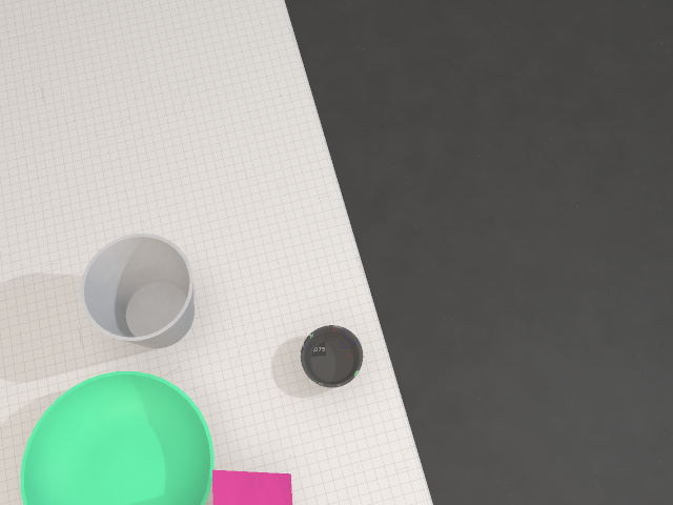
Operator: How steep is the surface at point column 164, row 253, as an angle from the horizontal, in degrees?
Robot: 80
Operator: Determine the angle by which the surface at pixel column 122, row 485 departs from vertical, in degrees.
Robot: 90
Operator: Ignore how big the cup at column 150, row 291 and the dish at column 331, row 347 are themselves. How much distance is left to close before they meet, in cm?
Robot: 9.9
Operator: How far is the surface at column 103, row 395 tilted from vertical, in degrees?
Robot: 42
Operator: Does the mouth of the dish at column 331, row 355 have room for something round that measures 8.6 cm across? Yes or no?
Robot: no
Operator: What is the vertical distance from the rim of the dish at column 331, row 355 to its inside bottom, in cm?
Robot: 2.0
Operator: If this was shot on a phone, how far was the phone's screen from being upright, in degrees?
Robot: 69
